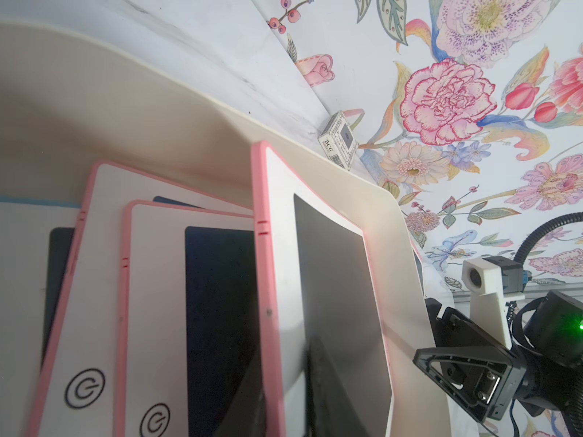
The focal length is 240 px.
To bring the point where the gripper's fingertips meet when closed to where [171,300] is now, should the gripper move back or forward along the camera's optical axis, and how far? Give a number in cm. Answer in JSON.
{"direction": "forward", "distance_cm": 2.8}

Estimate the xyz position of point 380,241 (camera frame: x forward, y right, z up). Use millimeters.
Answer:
(313, 114, -28)

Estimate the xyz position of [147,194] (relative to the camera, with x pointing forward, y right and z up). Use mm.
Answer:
(132, -77, 12)

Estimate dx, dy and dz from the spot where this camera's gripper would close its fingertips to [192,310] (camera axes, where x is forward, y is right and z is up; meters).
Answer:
(0.034, -0.053, 0.003)

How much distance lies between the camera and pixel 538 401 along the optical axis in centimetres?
24.9

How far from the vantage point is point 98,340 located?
0.343 feet

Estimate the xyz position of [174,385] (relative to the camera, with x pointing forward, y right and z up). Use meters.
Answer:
(0.116, -0.054, -0.073)

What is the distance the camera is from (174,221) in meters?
0.136

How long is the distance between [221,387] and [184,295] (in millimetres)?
51

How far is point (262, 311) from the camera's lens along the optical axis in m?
0.070

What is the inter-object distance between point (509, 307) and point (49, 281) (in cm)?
36.3

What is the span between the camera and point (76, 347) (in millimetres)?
100

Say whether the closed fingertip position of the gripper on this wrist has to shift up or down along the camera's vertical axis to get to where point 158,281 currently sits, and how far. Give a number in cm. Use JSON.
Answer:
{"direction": "up", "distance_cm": 1.9}

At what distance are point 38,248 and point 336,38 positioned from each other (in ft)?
1.318

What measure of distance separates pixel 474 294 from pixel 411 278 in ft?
0.212

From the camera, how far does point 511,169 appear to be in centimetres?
47.0

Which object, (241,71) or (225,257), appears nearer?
(225,257)

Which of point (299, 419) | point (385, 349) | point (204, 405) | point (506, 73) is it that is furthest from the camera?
point (506, 73)

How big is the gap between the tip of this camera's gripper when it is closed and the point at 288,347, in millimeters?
29

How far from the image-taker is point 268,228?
0.075 metres

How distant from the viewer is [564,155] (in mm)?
430

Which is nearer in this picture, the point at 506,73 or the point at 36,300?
the point at 36,300

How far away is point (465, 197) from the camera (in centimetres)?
54.7

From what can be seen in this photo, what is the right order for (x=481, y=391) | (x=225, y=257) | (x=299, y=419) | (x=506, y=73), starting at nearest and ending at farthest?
(x=299, y=419) < (x=225, y=257) < (x=481, y=391) < (x=506, y=73)

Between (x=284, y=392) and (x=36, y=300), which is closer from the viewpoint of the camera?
(x=284, y=392)

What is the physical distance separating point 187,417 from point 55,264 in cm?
8.6

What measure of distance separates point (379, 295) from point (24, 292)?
12.12 inches
